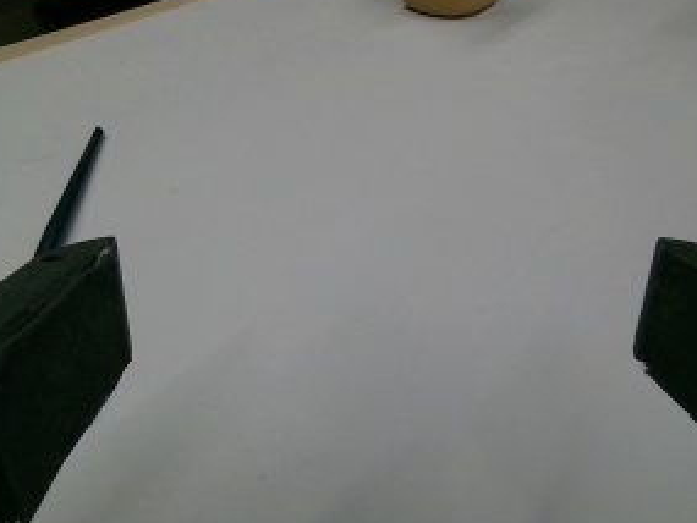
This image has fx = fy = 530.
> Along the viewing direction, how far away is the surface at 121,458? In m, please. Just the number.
0.137
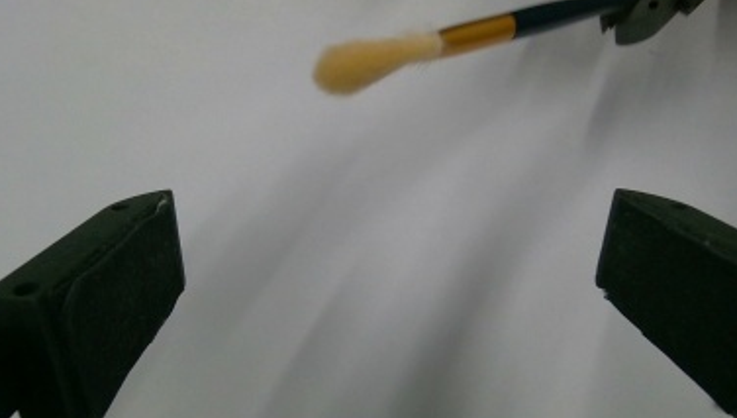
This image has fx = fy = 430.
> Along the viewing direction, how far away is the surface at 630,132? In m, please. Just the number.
0.184
